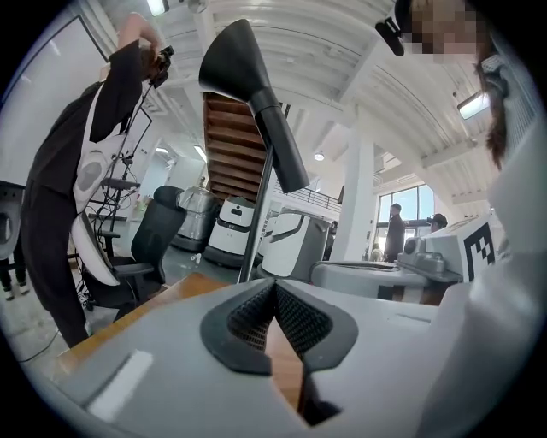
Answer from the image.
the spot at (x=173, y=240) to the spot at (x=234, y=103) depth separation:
32 cm.
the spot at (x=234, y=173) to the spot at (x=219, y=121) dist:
108 cm.
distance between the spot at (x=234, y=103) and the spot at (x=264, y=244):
238 cm.
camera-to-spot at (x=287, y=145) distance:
17 cm.
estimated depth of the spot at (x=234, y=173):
268 cm.
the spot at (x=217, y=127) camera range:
199 cm.
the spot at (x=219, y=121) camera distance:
187 cm.
